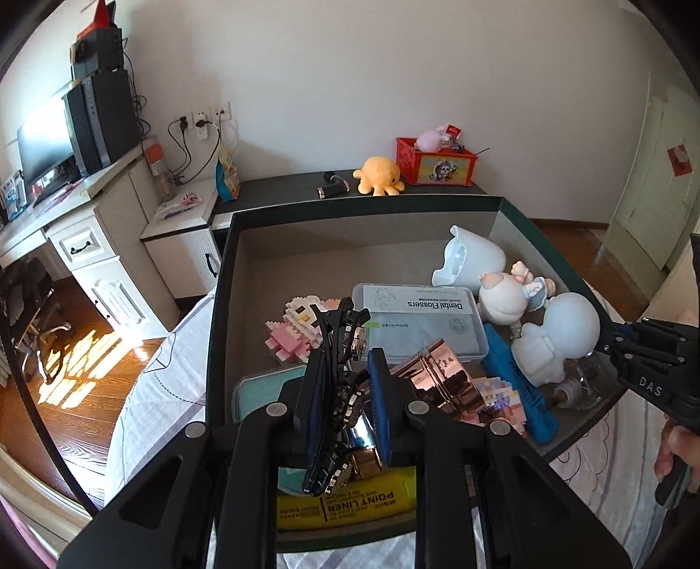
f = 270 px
> Camera distance of the spot at (196,306) in cm? Round it. Answer in JSON.
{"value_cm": 22}
> what is distance of the spot at (459,173) to the camera
Answer in cm. Round it. Answer in JSON.
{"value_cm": 107}
> So is the spot at (566,300) further from the camera than 8.1 cm, would you say? Answer in JSON.
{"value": true}
> How far from the camera would you say the spot at (386,219) is in cm? Round it. Answer in JSON.
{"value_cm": 25}
